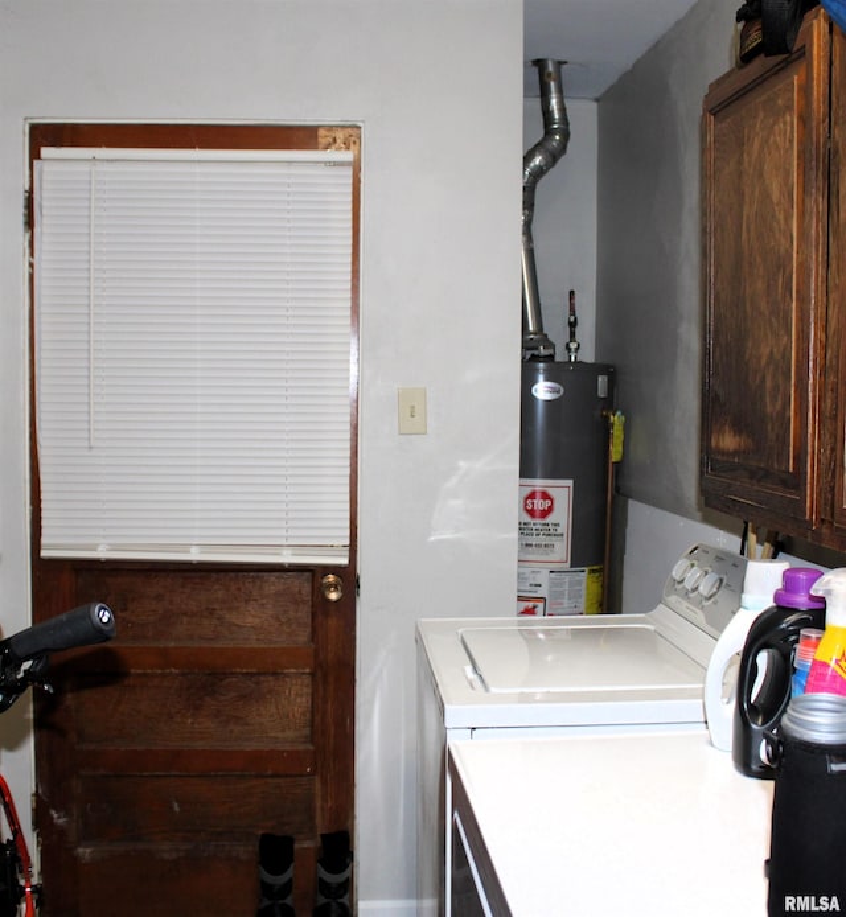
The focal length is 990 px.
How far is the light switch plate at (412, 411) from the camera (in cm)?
279.3
